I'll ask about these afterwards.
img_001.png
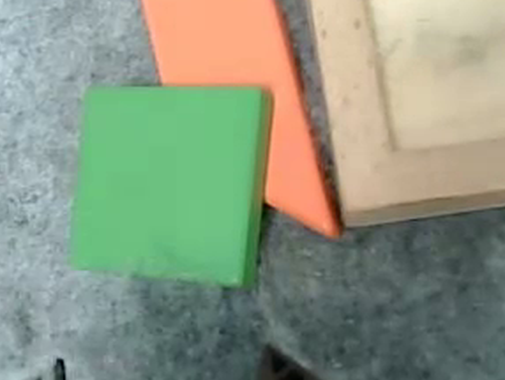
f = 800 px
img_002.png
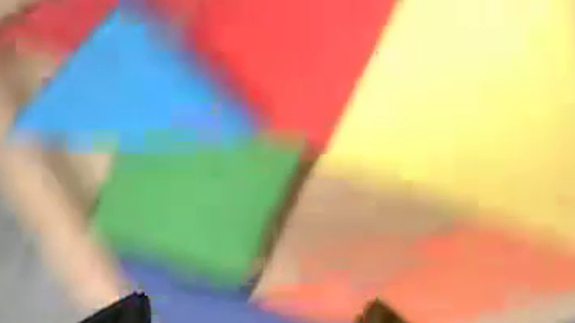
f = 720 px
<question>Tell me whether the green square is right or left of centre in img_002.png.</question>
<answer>left</answer>
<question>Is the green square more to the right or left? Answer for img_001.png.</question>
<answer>left</answer>
